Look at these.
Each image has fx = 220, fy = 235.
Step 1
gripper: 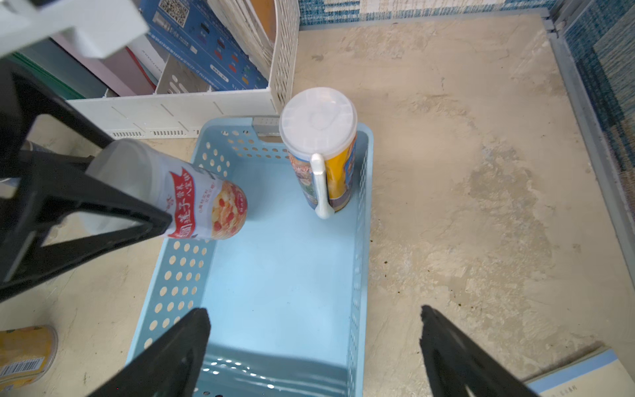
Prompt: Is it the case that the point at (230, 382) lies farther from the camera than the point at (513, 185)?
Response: No.

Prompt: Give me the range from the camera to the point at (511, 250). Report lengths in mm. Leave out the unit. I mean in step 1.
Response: 269

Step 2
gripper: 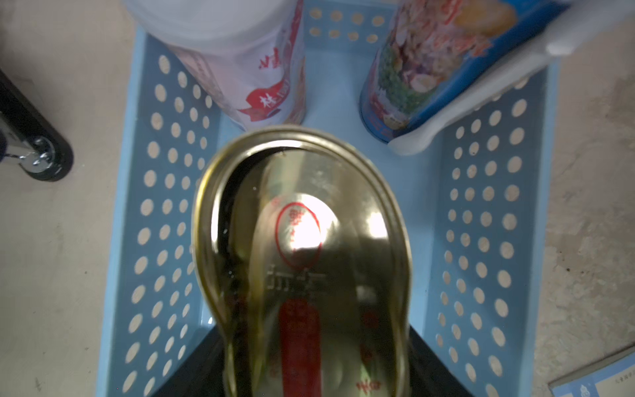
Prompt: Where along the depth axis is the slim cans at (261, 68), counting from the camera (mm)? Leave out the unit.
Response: 95

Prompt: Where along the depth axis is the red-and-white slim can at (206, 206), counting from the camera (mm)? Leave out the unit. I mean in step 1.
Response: 198

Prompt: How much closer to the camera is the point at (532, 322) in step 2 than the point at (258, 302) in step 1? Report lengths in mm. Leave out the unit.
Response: 176

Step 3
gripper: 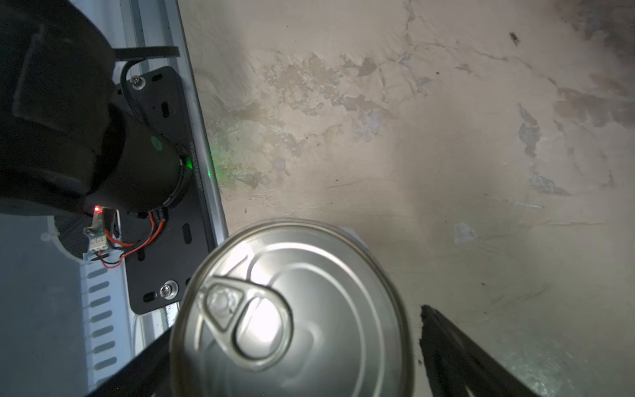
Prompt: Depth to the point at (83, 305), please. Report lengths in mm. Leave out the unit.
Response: 184

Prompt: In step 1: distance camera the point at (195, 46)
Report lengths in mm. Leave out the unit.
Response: 265

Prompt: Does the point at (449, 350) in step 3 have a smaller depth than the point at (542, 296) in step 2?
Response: Yes.

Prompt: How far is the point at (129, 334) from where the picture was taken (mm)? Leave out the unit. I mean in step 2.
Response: 121

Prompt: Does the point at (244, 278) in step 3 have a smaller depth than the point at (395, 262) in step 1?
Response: Yes.

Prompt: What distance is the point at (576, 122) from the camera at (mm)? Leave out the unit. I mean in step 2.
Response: 197

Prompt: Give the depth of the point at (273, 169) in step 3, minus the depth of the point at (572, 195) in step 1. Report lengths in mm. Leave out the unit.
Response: -85

